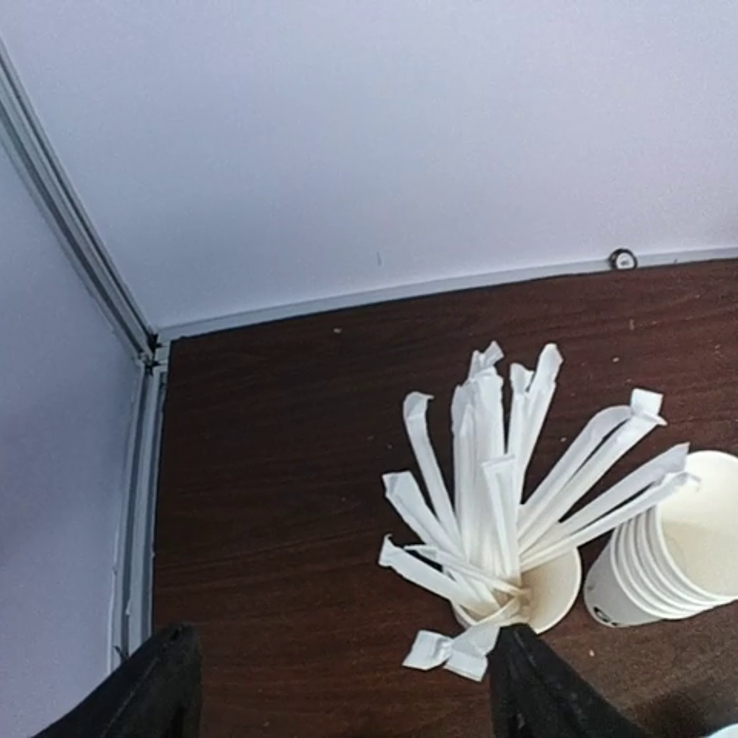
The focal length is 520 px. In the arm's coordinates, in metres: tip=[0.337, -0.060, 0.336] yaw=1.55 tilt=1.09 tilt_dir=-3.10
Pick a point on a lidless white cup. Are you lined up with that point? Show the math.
Lidless white cup: pixel (551, 583)
Going straight down, the gripper lands at: (394, 709)
Offset right in the image ≈ 0.105 m
Offset up in the image ≈ 0.067 m
Image right, in the arm's axes = (cos(yaw), sin(yaw)) = (cos(1.55), sin(1.55)) = (0.021, 1.000)
Image up, in the arm's axes = (-sin(yaw), cos(yaw)) = (-1.000, 0.021)
Move = offset right × image right + offset up × image up = 0.105 × (0.021, 1.000) + 0.067 × (-1.000, 0.021) = (-0.065, 0.106) m
Target = tip + move = (0.337, -0.060) + (-0.065, 0.106) = (0.272, 0.046) m
Length of the move = √((-0.065)² + 0.106²) = 0.124 m
Lined up (within 0.02 m)? 0.124 ≥ 0.02, so no
